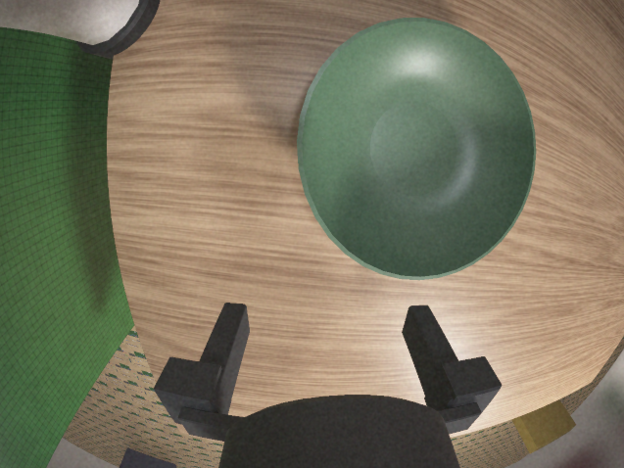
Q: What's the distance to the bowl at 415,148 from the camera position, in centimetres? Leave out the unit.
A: 19.1
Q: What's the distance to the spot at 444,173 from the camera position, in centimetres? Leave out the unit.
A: 19.9
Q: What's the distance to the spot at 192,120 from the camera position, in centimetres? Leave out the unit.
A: 18.3
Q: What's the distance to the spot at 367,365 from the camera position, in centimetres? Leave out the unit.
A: 28.1
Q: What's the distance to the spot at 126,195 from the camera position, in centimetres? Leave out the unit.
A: 20.2
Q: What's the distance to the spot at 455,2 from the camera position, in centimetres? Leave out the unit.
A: 14.5
